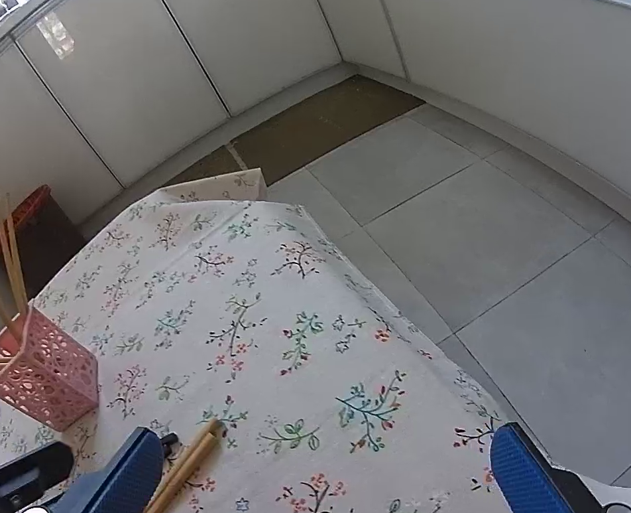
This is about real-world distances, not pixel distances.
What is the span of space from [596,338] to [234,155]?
1.069m

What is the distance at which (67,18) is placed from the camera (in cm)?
83.3

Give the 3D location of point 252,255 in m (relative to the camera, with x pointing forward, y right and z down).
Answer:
(0.390, -0.060, -0.001)

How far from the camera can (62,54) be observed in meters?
0.886

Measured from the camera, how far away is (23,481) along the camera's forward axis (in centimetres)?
11.0

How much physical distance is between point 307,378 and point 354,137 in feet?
2.774

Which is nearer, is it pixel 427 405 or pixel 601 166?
pixel 427 405

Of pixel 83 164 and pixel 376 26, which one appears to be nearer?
pixel 376 26

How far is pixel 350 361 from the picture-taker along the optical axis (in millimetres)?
269

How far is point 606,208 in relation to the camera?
0.580 m

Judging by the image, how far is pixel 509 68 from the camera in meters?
0.590

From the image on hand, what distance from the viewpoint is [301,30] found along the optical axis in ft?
3.721

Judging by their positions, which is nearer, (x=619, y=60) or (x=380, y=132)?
(x=619, y=60)

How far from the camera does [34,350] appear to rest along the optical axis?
0.292 m

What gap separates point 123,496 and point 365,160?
2.964ft

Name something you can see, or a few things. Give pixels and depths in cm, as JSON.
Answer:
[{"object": "cloth", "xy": [302, 377], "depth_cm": 27.5}, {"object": "holder", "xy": [47, 374], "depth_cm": 29.7}]

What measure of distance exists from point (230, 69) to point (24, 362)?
107.0cm

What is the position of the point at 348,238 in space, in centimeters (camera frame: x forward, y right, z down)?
(76.2, 6.1, -3.4)
